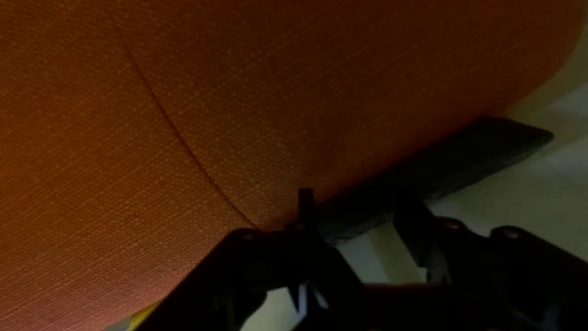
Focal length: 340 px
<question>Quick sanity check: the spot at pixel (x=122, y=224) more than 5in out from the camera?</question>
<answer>yes</answer>
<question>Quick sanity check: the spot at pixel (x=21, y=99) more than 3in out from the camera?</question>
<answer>yes</answer>
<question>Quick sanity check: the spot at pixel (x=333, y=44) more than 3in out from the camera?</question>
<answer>yes</answer>
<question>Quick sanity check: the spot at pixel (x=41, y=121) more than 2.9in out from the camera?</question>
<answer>yes</answer>
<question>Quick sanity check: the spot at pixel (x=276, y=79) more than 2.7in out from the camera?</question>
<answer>yes</answer>
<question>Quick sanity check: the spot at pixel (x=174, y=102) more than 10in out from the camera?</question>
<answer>no</answer>
